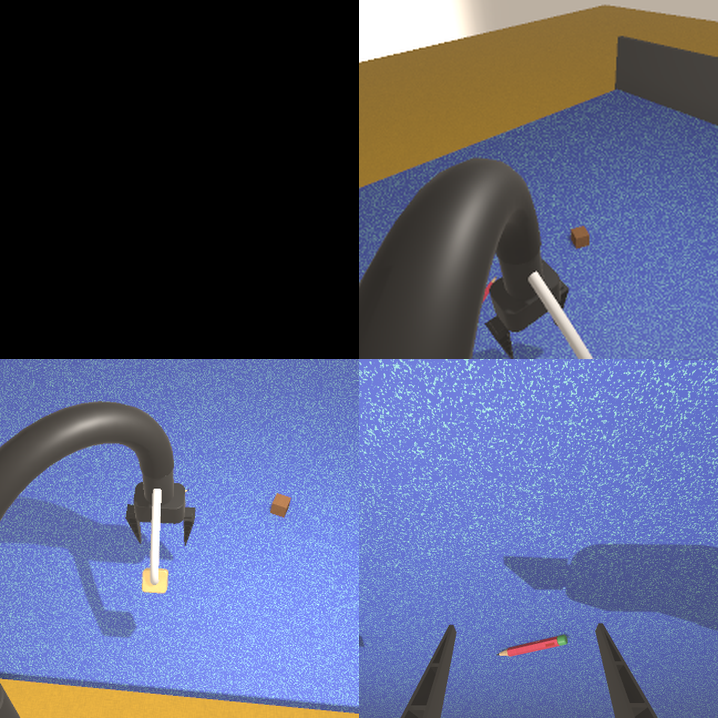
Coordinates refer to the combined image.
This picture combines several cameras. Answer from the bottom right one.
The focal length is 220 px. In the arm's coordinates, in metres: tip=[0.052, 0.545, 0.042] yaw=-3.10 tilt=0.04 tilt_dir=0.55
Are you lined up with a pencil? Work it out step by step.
Pencil: at (536, 645)
Spot straight below the gripper: (527, 551)
Offset right in the picture ≈ 0.013 m
Offset up in the picture ≈ -0.150 m
Picture right, in the arm's axes = (cos(yaw), sin(yaw)) = (cos(-3.10), sin(-3.10)) = (-0.999, -0.042)
Picture up, in the arm's axes = (-sin(yaw), cos(yaw)) = (0.042, -0.999)
Move = offset right · picture right + offset up · picture up = 0.013 · (-0.999, -0.042) + (-0.150) · (0.042, -0.999) = (-0.019, 0.149) m
Goal = tip + move = (0.052, 0.545) + (-0.019, 0.149) = (0.033, 0.694) m
Length of the move = √((-0.019)² + 0.149²) = 0.150 m
Lined up (within 0.02 m)? 0.150 ≥ 0.02, so no
